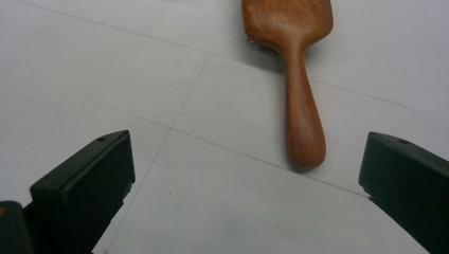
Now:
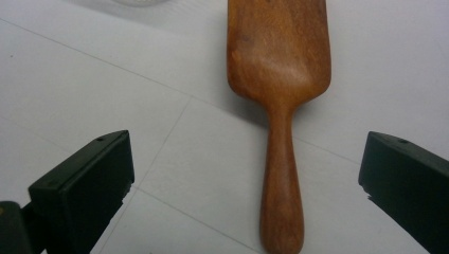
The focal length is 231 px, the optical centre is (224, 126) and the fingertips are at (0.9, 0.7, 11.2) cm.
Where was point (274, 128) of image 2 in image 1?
[289, 62]
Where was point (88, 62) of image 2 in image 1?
[112, 33]
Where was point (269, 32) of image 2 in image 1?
out of view
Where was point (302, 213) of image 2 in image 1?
[321, 128]
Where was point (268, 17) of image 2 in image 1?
out of view
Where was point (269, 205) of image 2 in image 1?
[292, 122]
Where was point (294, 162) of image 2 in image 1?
[310, 88]
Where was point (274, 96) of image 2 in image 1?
[287, 36]
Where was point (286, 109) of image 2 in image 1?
[298, 46]
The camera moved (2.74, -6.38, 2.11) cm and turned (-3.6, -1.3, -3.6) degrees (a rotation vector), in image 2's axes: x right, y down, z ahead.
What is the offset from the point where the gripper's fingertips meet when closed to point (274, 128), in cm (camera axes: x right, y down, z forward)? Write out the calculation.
Match in image 1: (289, 62)
Lens distortion: small
Corrected for the turn = (289, 62) rotated by (3.6, 1.3, 3.6) degrees = (300, 50)
Shift in y = 50 − 128 = -78 px
Pixels from centre = 50 − 126 = -76 px
Depth = (focal length × move down − pixels from centre × move ahead) / shift = (231 × (-6.38) − (-76) × 2.11) / (-78) = (-1473.78 − (-160.36)) / (-78) = -1313.42 / (-78) = 16.8 cm
Right of the camera = (x − centre x) × depth / focal length = (274 − 224) × 16.8 / 231 = 3.6 cm
Down from the camera = (y − centre y) × depth / focal length = (128 − 126) × 16.8 / 231 = 0.1 cm
Offset = (right, down, depth) − fingertips = (3.6, 0.1, 16.8) − (0.9, 0.7, 11.2) = (2.7, -0.6, 5.6) cm
Between the fingers? no
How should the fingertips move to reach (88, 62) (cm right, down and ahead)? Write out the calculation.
Match in image 1: (112, 33)
Lens distortion: small
Corrected for the turn = (112, 33) rotated by (3.6, 1.3, 3.6) degrees = (122, 10)
Shift in y = 10 − 62 = -52 px
Pixels from centre = 10 − 126 = -116 px
Depth = (focal length × move down − pixels from centre × move ahead) / shift = (231 × (-6.38) − (-116) × 2.11) / (-52) = (-1473.78 − (-244.76)) / (-52) = -1229.02 / (-52) = 23.6 cm
Right of the camera = (x − centre x) × depth / focal length = (88 − 224) × 23.6 / 231 = -13.9 cm
Down from the camera = (y − centre y) × depth / focal length = (62 − 126) × 23.6 / 231 = -6.5 cm
Offset = (right, down, depth) − fingertips = (-13.9, -6.5, 23.6) − (0.9, 0.7, 11.2) = (-14.8, -7.2, 12.4) cm
Between the fingers? no
